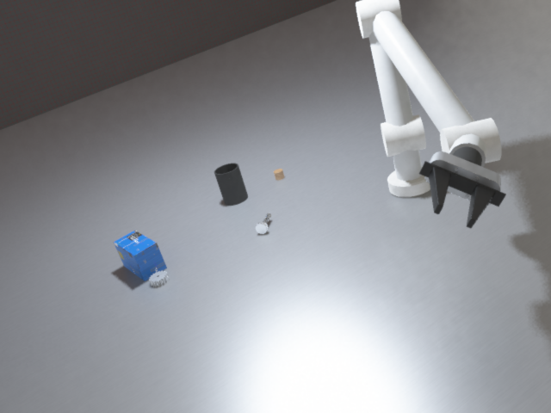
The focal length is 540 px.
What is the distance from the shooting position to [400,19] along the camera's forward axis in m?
1.186

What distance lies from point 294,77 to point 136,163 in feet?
3.106

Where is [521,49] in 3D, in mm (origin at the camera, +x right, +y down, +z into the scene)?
(904, -580, 2050)

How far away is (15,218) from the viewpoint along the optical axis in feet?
6.139

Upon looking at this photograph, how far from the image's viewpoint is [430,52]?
2357 millimetres

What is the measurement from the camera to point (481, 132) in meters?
0.970

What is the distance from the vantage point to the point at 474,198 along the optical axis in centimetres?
82.1

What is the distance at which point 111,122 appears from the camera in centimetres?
280.4

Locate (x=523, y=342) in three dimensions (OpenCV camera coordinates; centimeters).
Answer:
(36.1, 19.8, 81.0)

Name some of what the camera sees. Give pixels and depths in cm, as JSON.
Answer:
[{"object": "mug", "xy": [231, 184], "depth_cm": 146.3}, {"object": "gear", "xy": [158, 279], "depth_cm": 120.9}, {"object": "box", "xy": [140, 255], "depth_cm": 122.3}]

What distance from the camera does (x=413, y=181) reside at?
126.4 cm

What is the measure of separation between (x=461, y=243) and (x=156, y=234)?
2.570ft

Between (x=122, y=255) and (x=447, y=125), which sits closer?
(x=447, y=125)

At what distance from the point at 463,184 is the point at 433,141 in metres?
0.687

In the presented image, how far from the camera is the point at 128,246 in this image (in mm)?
1261

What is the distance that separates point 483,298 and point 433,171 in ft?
0.766

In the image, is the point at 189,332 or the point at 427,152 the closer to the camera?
the point at 189,332
